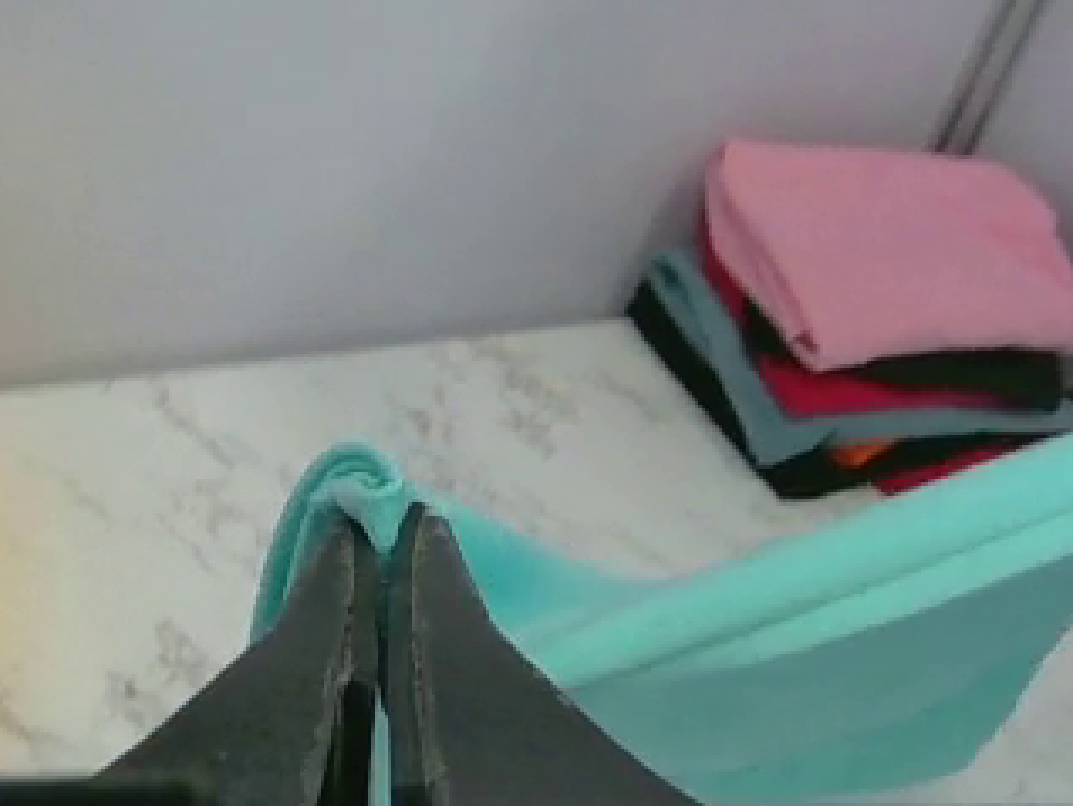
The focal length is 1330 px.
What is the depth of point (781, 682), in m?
0.172
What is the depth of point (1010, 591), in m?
0.185
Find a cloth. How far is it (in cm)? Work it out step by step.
Pixel: (878, 254)
Edges: (717, 254), (1064, 254)
Span in pixels = 1064 - 717 = 347 px
True span ≈ 26.5 cm
Depth = focal length * true span / span in pixels = 1330 * 26.5 / 347 = 101.6 cm
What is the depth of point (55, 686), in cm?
72.0
